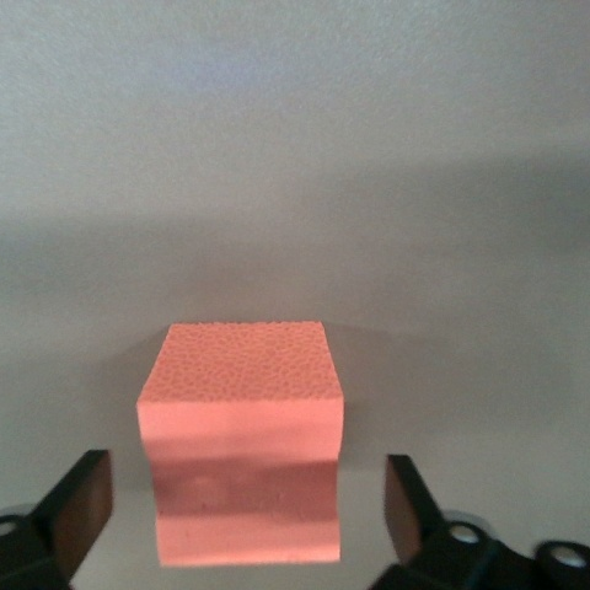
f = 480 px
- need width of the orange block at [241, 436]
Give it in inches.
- 2.3 inches
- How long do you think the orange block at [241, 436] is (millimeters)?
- 81 millimeters
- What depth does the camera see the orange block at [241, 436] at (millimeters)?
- 136 millimeters
